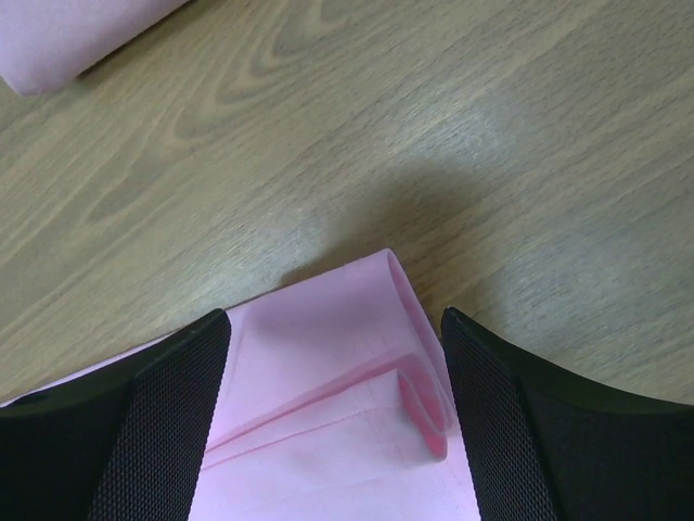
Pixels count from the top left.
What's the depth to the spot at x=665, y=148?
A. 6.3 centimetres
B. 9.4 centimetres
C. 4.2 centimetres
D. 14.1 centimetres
D
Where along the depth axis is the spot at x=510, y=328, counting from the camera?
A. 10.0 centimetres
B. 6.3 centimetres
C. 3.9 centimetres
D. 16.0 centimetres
D
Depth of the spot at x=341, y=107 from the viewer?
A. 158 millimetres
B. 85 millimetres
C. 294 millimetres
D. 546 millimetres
A
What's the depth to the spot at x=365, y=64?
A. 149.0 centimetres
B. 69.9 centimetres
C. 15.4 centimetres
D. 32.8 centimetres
C
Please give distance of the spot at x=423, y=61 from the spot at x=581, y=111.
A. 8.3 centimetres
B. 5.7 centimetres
B
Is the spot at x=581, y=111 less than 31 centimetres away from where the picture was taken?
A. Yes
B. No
A
